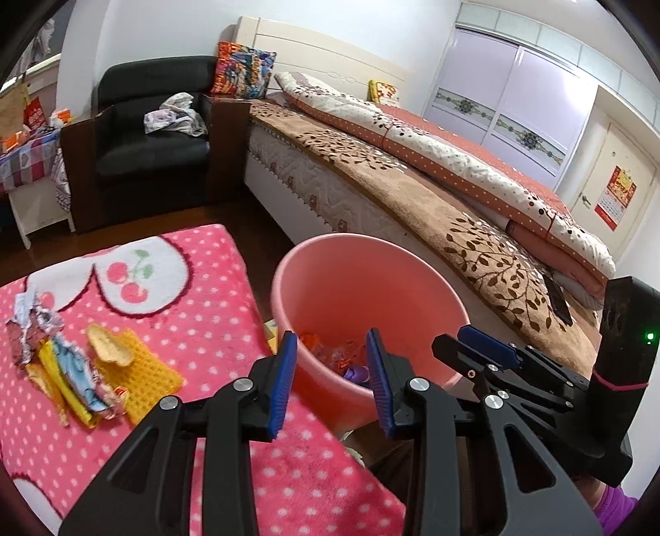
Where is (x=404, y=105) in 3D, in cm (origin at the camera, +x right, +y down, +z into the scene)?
(77.1, -175.7, 218.9)

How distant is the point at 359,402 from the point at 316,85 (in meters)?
1.524

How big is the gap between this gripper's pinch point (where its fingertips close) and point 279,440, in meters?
0.101

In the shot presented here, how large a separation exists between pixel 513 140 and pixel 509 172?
1345 millimetres

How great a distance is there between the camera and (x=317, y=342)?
391 mm

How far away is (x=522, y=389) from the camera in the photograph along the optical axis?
0.097 meters

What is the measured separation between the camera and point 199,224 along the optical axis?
3.444 feet

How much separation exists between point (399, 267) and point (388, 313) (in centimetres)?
7.7

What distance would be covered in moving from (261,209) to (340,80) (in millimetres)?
1321

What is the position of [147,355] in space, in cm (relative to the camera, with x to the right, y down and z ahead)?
(-15.3, 6.9, 16.2)

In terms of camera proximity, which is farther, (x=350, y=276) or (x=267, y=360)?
(x=350, y=276)

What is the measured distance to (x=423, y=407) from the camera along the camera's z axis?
0.068 m

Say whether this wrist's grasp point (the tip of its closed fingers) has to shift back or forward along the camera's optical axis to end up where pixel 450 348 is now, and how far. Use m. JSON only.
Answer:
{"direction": "forward", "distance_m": 0.023}

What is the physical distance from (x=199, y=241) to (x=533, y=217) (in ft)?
2.349

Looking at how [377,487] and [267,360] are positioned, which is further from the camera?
[377,487]

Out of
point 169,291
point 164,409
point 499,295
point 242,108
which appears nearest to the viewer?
point 164,409

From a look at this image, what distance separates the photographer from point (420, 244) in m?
0.532

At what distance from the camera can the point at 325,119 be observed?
0.980m

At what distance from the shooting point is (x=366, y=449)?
540 millimetres

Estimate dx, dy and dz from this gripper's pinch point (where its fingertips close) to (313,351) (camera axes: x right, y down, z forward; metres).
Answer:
(-0.027, 0.089, 0.250)

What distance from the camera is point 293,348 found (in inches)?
4.29

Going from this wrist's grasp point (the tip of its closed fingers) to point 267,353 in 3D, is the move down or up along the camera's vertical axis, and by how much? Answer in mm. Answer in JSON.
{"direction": "down", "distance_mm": 35}

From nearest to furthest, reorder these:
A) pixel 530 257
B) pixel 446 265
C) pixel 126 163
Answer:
pixel 446 265 < pixel 530 257 < pixel 126 163

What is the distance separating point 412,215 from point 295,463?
1.671 feet

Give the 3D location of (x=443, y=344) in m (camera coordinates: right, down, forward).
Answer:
(0.078, 0.050, 0.159)

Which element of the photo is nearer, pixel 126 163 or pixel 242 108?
pixel 126 163

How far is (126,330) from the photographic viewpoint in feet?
0.546
